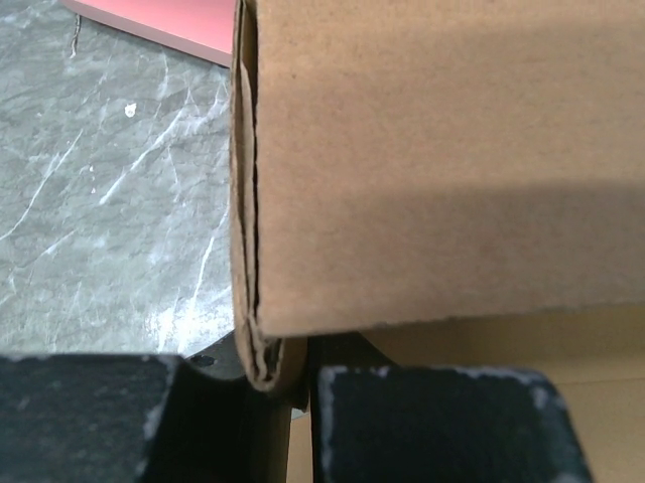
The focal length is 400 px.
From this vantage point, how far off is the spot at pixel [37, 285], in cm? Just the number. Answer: 23.7
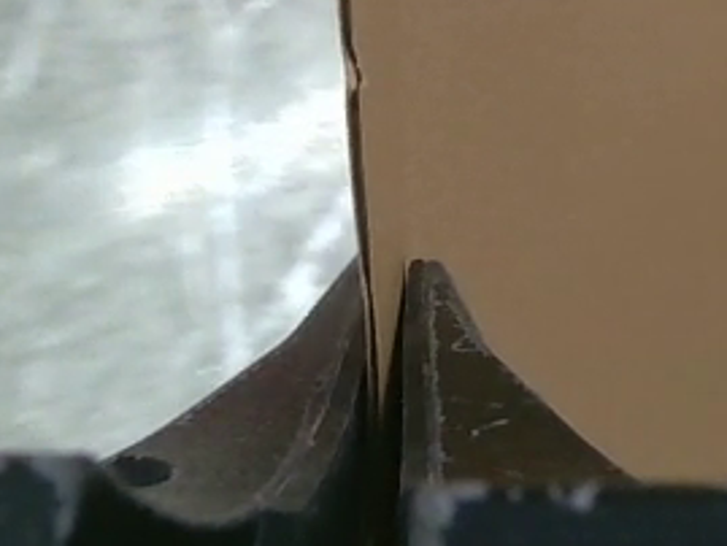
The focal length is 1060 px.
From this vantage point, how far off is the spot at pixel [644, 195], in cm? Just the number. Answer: 22.8
